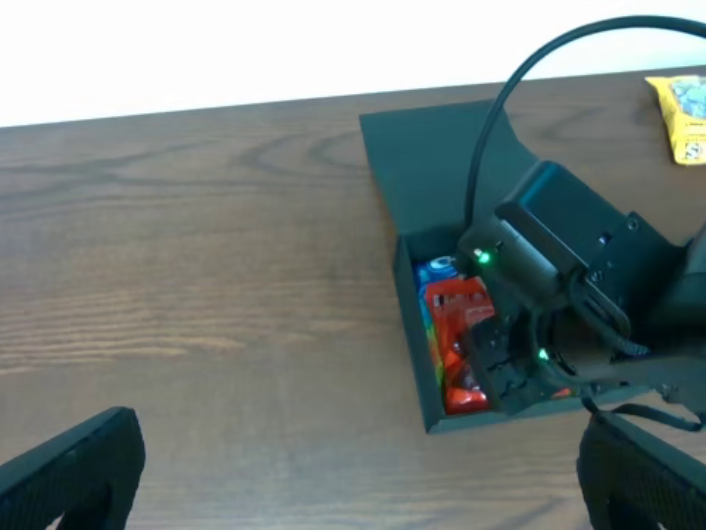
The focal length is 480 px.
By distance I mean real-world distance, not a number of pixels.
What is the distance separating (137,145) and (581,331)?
0.59 m

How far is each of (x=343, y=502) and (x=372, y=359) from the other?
136mm

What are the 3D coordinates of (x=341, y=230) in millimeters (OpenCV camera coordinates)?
(-13, -41, 567)

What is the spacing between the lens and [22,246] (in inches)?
22.09

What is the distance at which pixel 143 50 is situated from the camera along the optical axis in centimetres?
60.9

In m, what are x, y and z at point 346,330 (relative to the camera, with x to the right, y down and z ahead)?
(-0.007, 0.069, 0.509)

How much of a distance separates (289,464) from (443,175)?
36.1 cm

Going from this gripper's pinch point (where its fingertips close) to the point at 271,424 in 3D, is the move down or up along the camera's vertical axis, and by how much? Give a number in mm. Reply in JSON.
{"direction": "down", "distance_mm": 122}

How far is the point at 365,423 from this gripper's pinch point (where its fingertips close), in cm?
38.9

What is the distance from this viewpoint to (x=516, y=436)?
0.46m

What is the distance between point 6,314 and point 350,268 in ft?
1.25

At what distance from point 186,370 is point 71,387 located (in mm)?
116

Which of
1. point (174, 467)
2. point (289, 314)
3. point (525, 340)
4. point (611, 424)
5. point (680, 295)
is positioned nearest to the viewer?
point (611, 424)

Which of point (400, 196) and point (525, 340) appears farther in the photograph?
point (400, 196)

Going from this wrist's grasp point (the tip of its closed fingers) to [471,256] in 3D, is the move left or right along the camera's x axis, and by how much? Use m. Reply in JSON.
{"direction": "right", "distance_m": 0.062}

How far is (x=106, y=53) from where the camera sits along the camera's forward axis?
60.6 centimetres

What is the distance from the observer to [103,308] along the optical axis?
52.3 centimetres

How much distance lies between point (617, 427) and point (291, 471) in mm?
410

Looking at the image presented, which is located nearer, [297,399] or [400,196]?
[297,399]

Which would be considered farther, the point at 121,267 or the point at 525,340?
the point at 121,267

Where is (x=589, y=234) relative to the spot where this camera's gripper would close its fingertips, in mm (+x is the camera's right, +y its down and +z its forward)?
(112, -48, 129)

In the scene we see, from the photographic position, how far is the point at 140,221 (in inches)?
22.65

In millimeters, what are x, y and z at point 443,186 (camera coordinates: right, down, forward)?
(104, -91, 549)

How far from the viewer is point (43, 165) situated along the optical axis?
0.62 m

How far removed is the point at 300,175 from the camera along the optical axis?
0.61 metres

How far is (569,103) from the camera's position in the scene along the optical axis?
662 millimetres

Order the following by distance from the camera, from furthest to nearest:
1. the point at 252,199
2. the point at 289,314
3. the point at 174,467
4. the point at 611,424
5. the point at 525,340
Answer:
the point at 252,199 > the point at 289,314 > the point at 174,467 > the point at 525,340 > the point at 611,424
